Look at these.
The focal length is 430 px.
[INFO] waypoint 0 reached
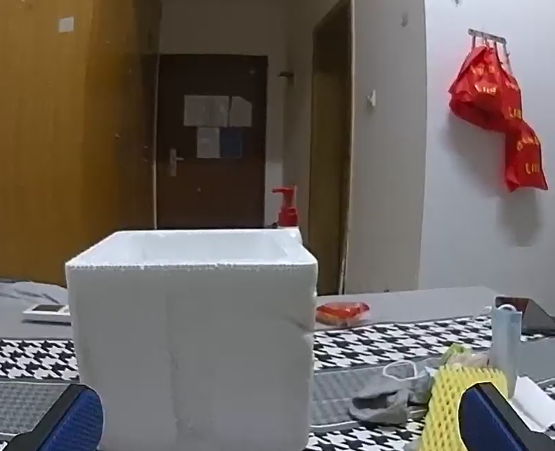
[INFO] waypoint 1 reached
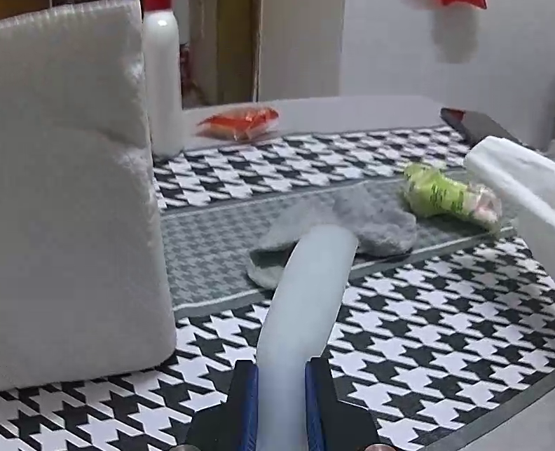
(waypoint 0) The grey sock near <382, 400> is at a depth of 1.3 ft.
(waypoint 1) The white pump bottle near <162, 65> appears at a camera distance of 1.2 ft.
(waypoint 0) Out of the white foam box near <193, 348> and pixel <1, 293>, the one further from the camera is pixel <1, 293>.
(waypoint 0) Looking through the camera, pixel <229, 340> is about 1.0 ft away.
